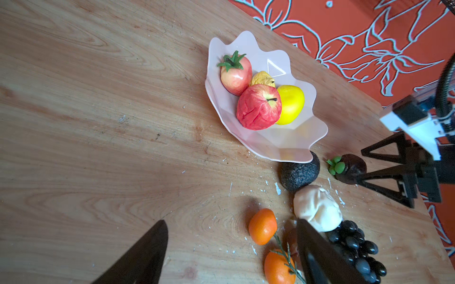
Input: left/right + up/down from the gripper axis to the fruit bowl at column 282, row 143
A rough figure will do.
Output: 97 mm right, 55 mm down
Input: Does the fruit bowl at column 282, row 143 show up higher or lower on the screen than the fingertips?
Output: higher
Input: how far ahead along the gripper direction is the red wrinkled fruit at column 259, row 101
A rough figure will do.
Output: 183 mm
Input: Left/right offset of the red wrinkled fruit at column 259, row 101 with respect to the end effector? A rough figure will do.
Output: 46 mm right
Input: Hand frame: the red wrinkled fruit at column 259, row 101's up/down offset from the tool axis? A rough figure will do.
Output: 23 mm up
